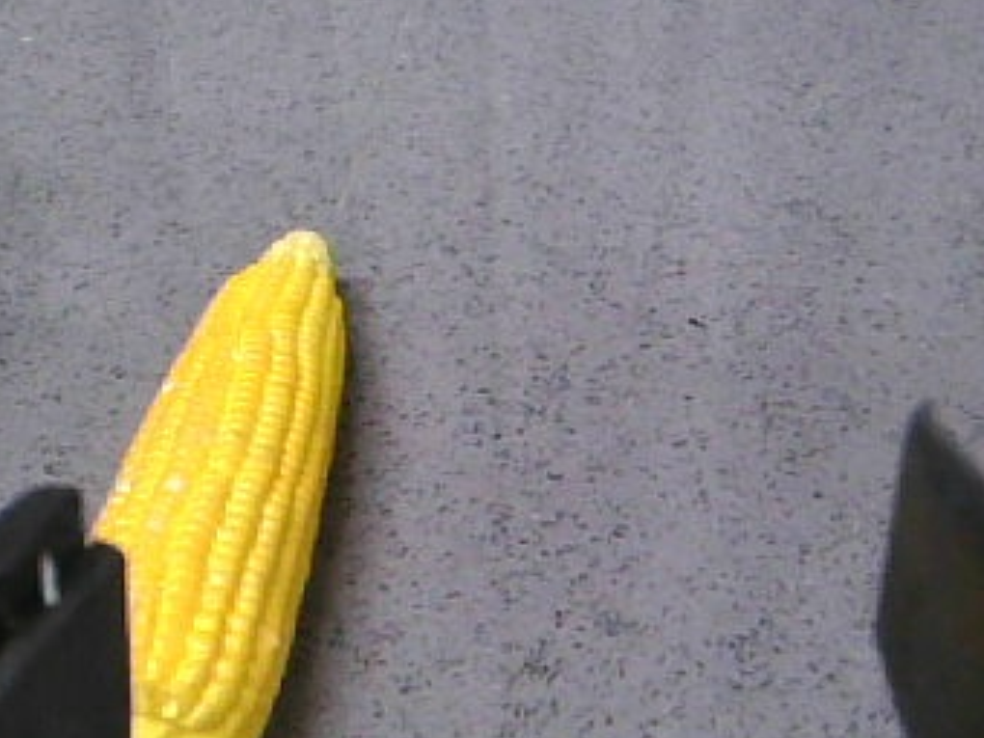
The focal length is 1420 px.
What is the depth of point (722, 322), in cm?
43.9
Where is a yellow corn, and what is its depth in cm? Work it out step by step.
Pixel: (209, 516)
Edges: (112, 496), (314, 535)
Span in pixels = √((314 - 112)² + (535 - 496)²) = 206 px
Physical span ≈ 4.8 cm
Distance = focal length × physical span / span in pixels = 1420 × 4.8 / 206 = 33.1 cm
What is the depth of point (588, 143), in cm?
52.4
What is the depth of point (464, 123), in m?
0.538
